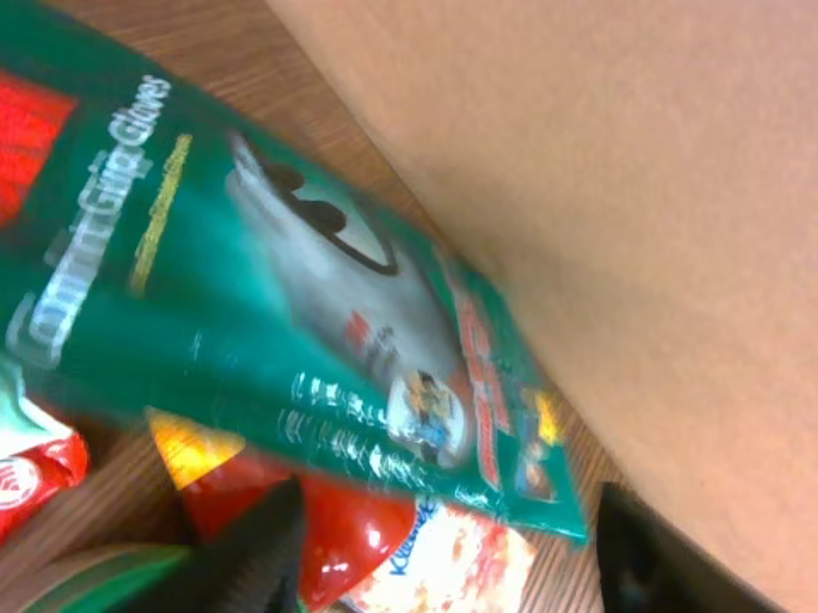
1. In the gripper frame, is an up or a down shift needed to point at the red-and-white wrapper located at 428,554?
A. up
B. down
B
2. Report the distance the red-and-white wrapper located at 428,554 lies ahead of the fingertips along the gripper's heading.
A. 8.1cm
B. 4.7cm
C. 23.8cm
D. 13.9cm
A
